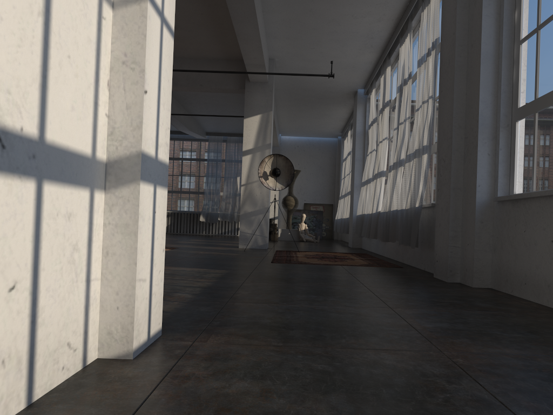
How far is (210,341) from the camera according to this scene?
2.15m

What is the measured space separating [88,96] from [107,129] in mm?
193

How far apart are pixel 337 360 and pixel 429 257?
442cm

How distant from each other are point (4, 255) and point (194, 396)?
673mm

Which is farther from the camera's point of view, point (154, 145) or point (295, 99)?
point (295, 99)

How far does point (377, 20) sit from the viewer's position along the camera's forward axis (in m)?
7.95

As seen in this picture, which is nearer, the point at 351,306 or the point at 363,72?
the point at 351,306

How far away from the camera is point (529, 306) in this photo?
351cm

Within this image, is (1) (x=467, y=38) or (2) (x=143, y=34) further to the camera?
(1) (x=467, y=38)

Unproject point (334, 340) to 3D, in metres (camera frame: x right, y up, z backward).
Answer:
(0.18, -0.58, -2.26)

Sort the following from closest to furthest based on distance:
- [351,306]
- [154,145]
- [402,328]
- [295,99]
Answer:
[154,145]
[402,328]
[351,306]
[295,99]

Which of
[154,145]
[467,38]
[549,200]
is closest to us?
[154,145]

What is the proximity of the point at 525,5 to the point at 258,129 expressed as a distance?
6.32m

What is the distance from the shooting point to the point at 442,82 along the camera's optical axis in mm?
5370

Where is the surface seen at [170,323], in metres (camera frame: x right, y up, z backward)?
(-0.66, -0.55, -2.49)

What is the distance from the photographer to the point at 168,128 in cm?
221

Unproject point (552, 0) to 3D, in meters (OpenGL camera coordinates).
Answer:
(2.07, 1.76, -3.88)

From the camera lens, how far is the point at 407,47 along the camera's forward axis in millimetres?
7727

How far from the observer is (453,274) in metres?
4.94

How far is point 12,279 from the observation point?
1250mm

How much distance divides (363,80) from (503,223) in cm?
763

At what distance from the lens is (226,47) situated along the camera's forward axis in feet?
31.0

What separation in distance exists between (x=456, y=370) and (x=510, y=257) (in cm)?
267
